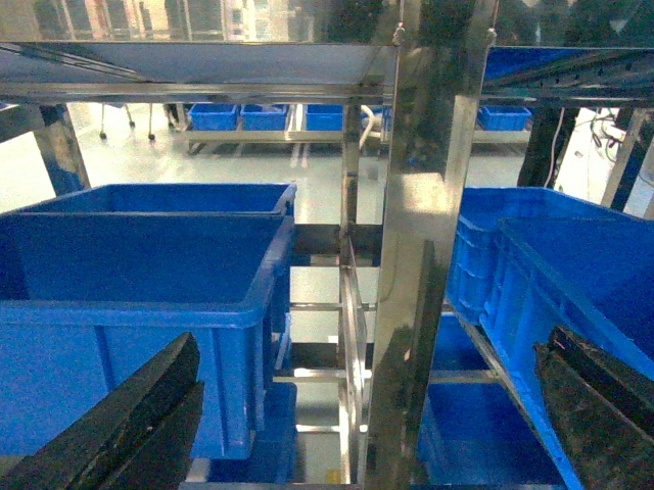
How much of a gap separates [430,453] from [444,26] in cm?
77.1

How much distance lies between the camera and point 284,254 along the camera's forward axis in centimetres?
50.1

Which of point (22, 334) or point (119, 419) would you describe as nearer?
point (119, 419)

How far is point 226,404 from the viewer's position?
385mm

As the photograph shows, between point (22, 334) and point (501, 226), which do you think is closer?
point (22, 334)

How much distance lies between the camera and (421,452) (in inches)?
32.04

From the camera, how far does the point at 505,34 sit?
0.170m

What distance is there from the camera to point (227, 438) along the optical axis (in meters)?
0.399

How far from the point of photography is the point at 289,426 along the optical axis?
0.852m

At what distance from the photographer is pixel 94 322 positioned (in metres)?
0.331

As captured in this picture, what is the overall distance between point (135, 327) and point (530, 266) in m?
0.412

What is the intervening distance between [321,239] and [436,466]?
56.9cm

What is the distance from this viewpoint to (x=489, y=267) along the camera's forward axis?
0.619 meters

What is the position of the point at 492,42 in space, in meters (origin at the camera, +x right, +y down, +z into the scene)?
(0.063, -0.086, 0.166)

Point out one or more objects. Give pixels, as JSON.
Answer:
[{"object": "shiny upright post", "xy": [419, 255]}]

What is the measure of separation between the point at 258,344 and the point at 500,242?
0.373m

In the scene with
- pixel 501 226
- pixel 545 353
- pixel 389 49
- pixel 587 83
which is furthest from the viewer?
pixel 501 226

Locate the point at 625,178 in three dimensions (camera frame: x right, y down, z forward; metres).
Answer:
(0.679, -0.180, 0.960)
